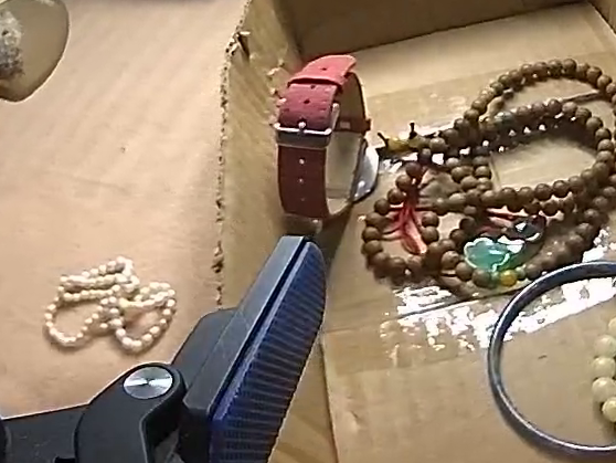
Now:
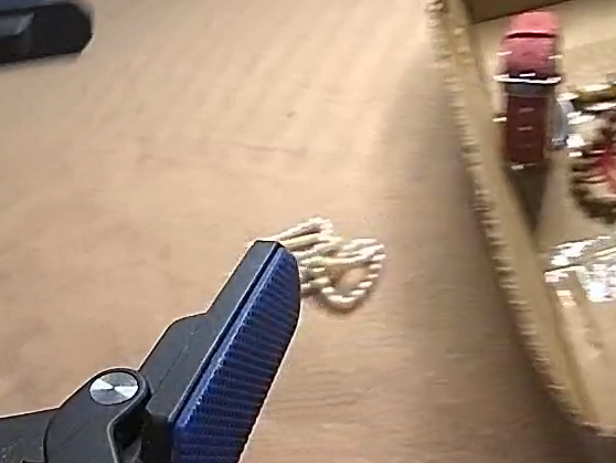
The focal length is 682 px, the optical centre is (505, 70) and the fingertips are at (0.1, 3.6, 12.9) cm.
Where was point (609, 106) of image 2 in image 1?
[412, 157]
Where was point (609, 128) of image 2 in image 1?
[407, 181]
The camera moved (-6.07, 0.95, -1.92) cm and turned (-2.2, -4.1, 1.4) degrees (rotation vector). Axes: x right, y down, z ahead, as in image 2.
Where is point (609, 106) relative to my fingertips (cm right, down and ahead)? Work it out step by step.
Match in image 1: (412, 157)
Lens distortion: small
With the camera's turn undone = (412, 157) rotated by (2.2, 4.1, -1.4) degrees = (463, 132)
Disparity in x = 463 - 609 = -146 px
Pixels from centre = 463 - 505 = -42 px
Depth = (focal length * move right - pixels from centre * move ahead) / disparity = (682 * (-6.07) - (-42) * (-1.92)) / (-146) = (-4139.74 - 80.64) / (-146) = -4220.38 / (-146) = 28.9 cm
Right of the camera = (x - centre x) * depth / focal length = (609 - 505) * 28.9 / 682 = 4.4 cm
Down from the camera = (y - centre y) * depth / focal length = (106 - 70) * 28.9 / 682 = 1.5 cm
Offset = (right, down, depth) - fingertips = (4.4, 1.5, 28.9) - (0.1, 3.6, 12.9) = (4.3, -2.1, 16.0) cm
Between the fingers? no
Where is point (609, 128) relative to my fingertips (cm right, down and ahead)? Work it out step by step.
Match in image 1: (407, 181)
Lens distortion: small
With the camera's turn undone = (407, 181) rotated by (2.2, 4.1, -1.4) degrees = (459, 155)
Disparity in x = 459 - 609 = -150 px
Pixels from centre = 459 - 505 = -46 px
Depth = (focal length * move right - pixels from centre * move ahead) / disparity = (682 * (-6.07) - (-46) * (-1.92)) / (-150) = (-4139.74 - 88.32) / (-150) = -4228.06 / (-150) = 28.2 cm
Right of the camera = (x - centre x) * depth / focal length = (609 - 505) * 28.2 / 682 = 4.3 cm
Down from the camera = (y - centre y) * depth / focal length = (128 - 70) * 28.2 / 682 = 2.4 cm
Offset = (right, down, depth) - fingertips = (4.3, 2.4, 28.2) - (0.1, 3.6, 12.9) = (4.2, -1.2, 15.3) cm
Between the fingers? no
